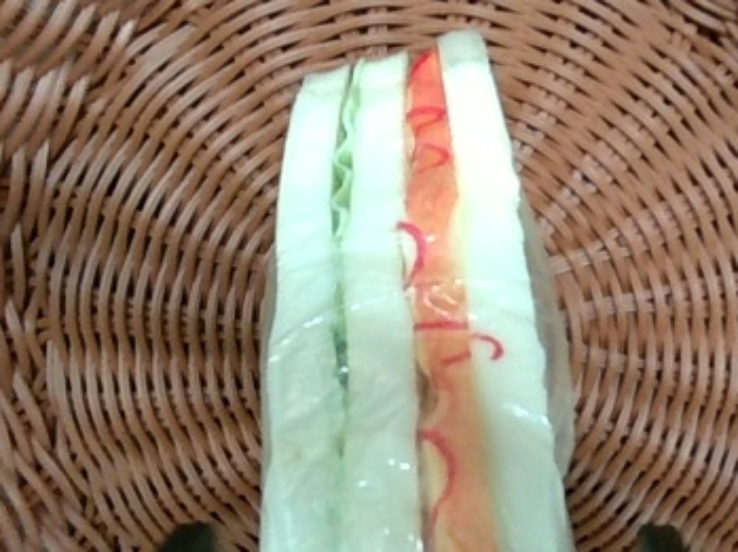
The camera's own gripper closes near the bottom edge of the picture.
(1) fingertips—the sandwich seen at [415, 426] distance (centimetres)? Format: JSON
Solution: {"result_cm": 4.5}
